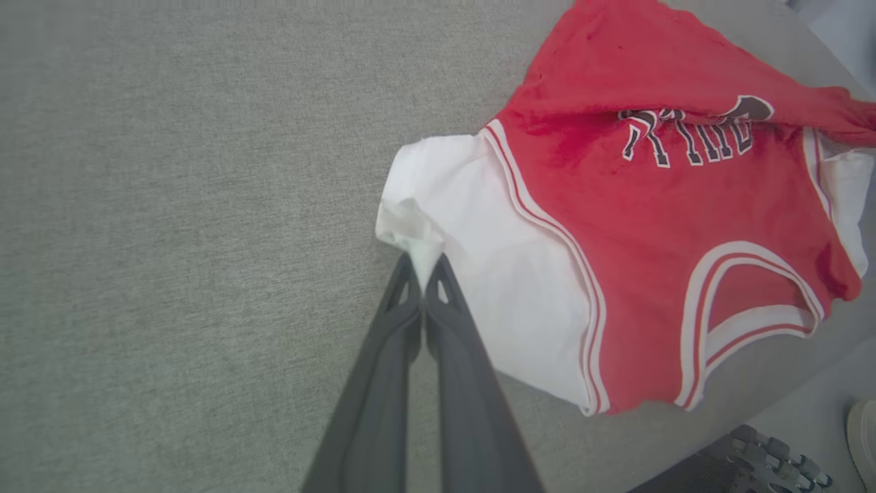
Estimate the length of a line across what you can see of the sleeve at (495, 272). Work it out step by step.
Real span ≈ 17.0 cm
Edge pixels: (401, 148), (590, 399)
Apparent span = √((590 − 401)² + (399 − 148)²) = 314 px
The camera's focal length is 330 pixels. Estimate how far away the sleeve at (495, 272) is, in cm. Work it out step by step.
Depth = focal length × real span ÷ apparent span = 330 × 17.0 ÷ 314 = 17.9 cm
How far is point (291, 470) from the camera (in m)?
0.139
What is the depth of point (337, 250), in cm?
16.9
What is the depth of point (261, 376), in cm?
14.6
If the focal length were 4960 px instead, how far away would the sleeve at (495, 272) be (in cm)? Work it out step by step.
Depth = focal length × real span ÷ apparent span = 4960 × 17.0 ÷ 314 = 268.5 cm
